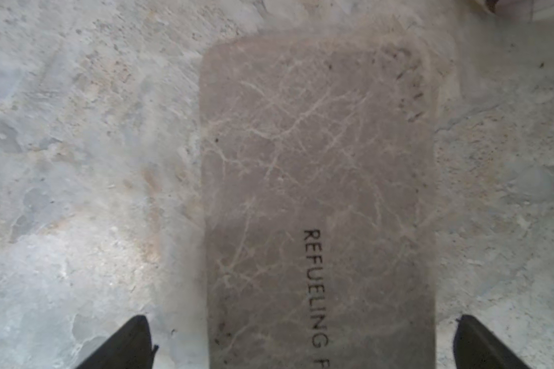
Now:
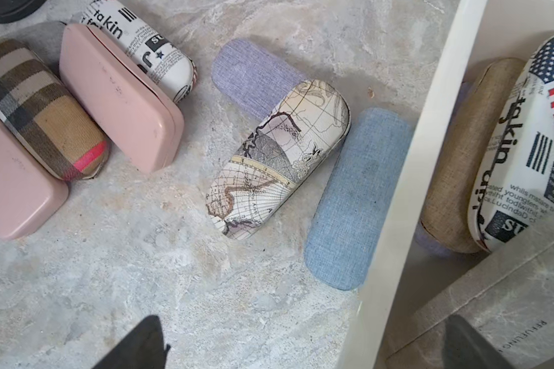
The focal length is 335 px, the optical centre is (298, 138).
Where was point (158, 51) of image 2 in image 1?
out of view
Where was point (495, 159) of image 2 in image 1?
out of view
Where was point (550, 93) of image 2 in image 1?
out of view
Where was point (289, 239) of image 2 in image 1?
out of view
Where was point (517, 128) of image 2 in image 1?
out of view
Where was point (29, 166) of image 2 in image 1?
out of view
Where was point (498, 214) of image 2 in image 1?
out of view
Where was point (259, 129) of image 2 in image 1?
out of view
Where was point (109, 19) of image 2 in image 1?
out of view
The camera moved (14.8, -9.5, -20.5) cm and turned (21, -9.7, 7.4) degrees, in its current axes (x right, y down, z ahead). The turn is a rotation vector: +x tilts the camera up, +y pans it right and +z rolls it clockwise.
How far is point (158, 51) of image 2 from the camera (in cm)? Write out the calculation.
Match in image 1: out of view, so can't triangulate
Depth by eye: about 35.6 cm
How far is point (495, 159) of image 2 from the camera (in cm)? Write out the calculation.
Match in image 1: out of view, so can't triangulate
Depth by eye: about 22.8 cm
